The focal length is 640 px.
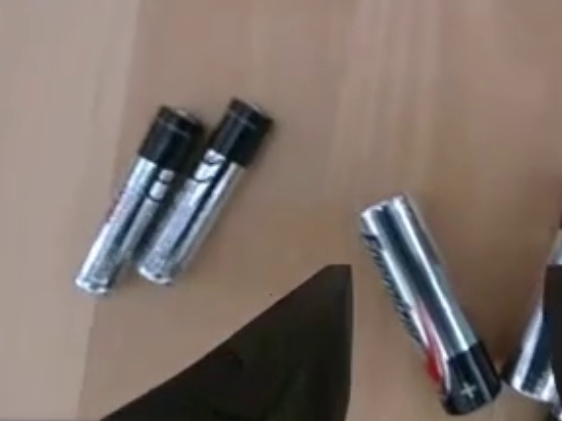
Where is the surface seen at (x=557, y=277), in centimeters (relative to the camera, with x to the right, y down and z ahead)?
(4.4, 1.1, 9.6)

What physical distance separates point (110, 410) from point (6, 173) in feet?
0.191

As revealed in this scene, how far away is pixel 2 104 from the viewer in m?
0.153

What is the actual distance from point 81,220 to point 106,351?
0.099 ft

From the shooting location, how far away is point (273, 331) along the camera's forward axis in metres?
0.079

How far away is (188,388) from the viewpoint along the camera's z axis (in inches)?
2.61

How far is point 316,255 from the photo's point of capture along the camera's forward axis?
14.5 centimetres

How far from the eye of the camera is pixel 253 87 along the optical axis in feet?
0.471

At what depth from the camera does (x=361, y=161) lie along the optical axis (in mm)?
141

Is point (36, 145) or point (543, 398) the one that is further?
point (36, 145)

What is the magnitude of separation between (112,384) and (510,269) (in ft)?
0.308

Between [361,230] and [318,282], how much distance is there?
0.159 ft

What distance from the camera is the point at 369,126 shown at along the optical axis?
14.0 centimetres

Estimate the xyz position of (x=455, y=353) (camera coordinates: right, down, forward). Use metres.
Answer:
(0.037, 0.030, 0.131)

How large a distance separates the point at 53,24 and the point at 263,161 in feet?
0.180

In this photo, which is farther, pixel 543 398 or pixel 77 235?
pixel 77 235

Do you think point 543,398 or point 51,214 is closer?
point 543,398

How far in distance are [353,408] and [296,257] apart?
1.46 inches

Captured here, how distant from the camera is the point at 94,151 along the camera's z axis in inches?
5.93

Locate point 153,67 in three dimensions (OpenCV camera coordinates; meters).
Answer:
(-0.027, -0.032, 0.147)

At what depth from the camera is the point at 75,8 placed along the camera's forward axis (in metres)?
0.148
